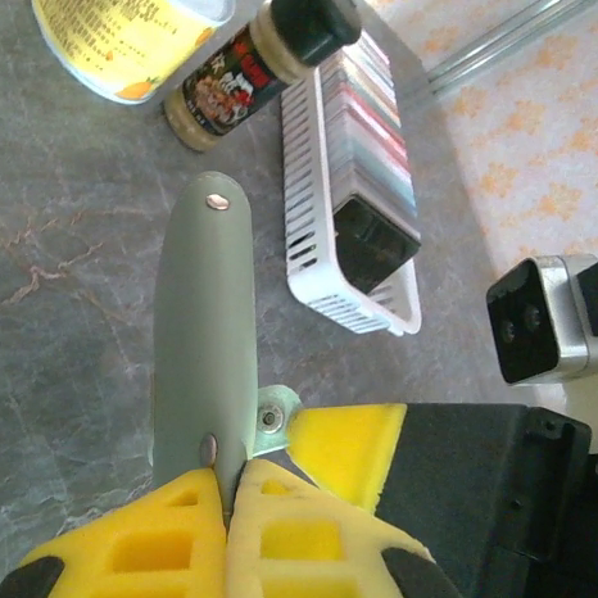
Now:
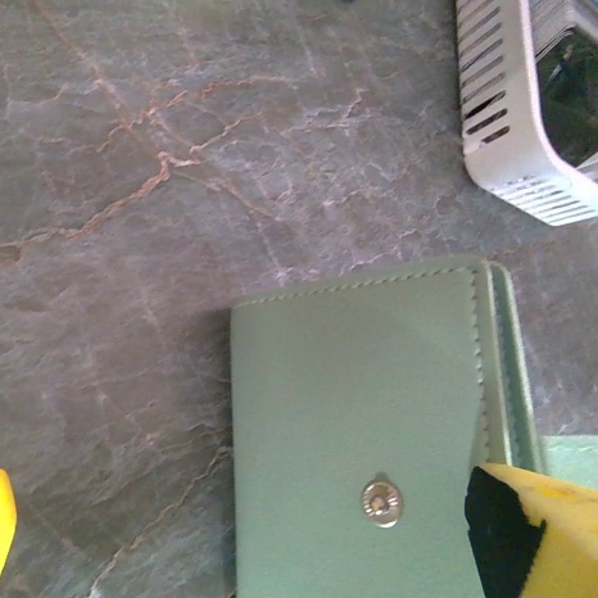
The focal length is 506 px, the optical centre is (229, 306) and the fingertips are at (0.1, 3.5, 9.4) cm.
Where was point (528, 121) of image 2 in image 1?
[327, 257]
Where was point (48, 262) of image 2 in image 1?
out of view
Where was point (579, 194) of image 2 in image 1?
[366, 312]
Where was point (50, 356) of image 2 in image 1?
out of view
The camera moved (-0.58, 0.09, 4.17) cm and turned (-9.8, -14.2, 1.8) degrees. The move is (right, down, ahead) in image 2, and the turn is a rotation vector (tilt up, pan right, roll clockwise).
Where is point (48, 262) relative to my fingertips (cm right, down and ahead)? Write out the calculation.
Match in image 1: out of view, so can't triangulate
Depth ≈ 13.3 cm
Right of the camera = (x − centre x) × depth ÷ focal length = (48 − 229) × 13.3 ÷ 506 = -4.8 cm
Down from the camera = (y − centre y) × depth ÷ focal length = (262 − 306) × 13.3 ÷ 506 = -1.2 cm
From the fingertips = (right, down, depth) − fingertips = (-4.8, -1.2, 13.3) − (0.1, 3.5, 9.4) = (-4.9, -4.7, 3.9) cm
Between the fingers? no
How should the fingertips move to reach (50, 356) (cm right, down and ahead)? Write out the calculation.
Match in image 1: out of view, so can't triangulate
Depth ≈ 12.9 cm
Right of the camera = (x − centre x) × depth ÷ focal length = (50 − 229) × 12.9 ÷ 506 = -4.6 cm
Down from the camera = (y − centre y) × depth ÷ focal length = (356 − 306) × 12.9 ÷ 506 = 1.3 cm
From the fingertips = (right, down, depth) − fingertips = (-4.6, 1.3, 12.9) − (0.1, 3.5, 9.4) = (-4.7, -2.2, 3.5) cm
Between the fingers? no
